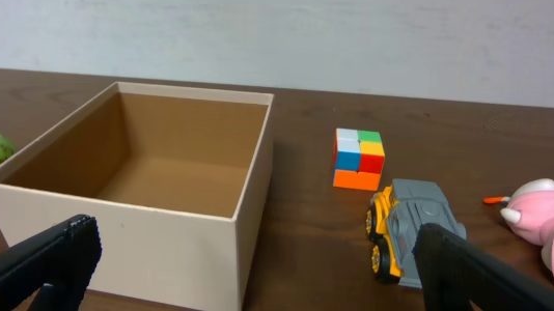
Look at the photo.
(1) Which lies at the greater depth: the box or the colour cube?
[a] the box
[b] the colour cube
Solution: [a] the box
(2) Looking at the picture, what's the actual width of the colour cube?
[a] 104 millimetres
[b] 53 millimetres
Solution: [b] 53 millimetres
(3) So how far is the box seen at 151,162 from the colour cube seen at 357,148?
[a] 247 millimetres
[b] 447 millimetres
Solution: [a] 247 millimetres
